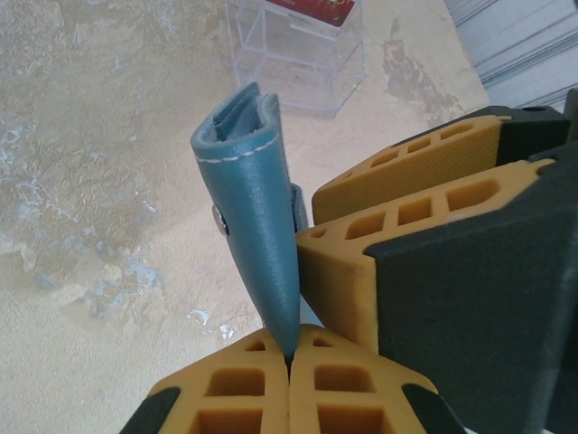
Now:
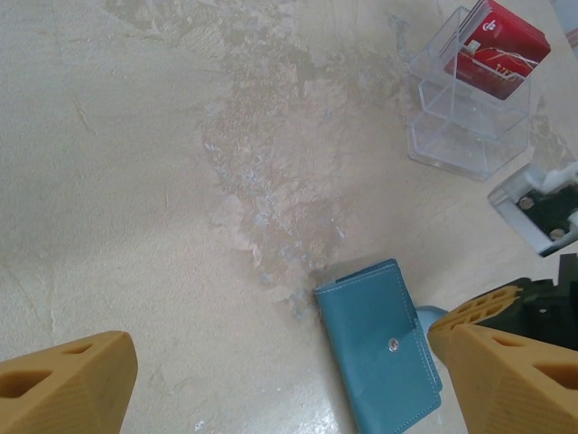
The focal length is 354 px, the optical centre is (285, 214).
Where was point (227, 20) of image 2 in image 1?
out of view
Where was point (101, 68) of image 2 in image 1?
out of view
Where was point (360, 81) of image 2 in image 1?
[161, 19]
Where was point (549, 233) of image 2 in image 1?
moved
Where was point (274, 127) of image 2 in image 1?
[33, 91]
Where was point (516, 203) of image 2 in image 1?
moved
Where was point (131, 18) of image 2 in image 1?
out of view
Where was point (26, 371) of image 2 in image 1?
on the gripper
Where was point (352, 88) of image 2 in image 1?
[150, 28]
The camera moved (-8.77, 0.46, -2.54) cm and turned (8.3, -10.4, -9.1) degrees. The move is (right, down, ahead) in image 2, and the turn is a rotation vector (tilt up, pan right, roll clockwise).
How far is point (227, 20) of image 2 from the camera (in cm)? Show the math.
Match in image 1: out of view, so can't triangulate
Estimated depth ≈ 26.2 cm
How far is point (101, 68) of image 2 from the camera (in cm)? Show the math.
Match in image 1: out of view, so can't triangulate
Estimated depth ≈ 21.2 cm
